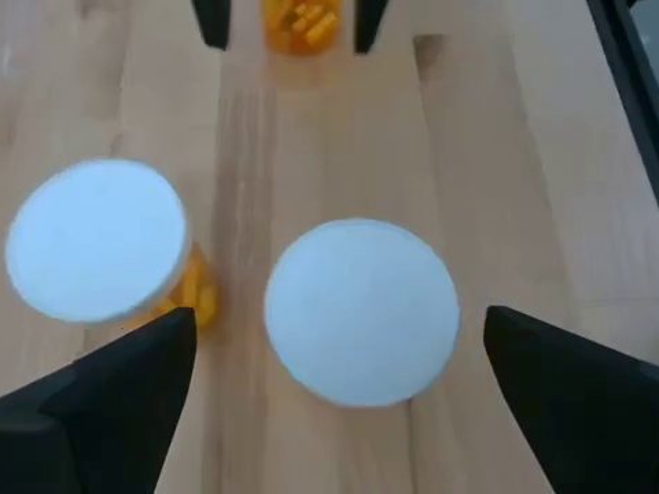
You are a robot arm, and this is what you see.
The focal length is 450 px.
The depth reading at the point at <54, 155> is one hundred eighty-six millimetres.
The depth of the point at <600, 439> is seventy-four millimetres.
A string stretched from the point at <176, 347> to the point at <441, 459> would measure one hundred one millimetres.
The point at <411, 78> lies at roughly two hundred six millimetres from the camera.
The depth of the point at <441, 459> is one hundred forty-seven millimetres.
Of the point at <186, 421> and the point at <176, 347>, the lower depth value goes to the point at <176, 347>.
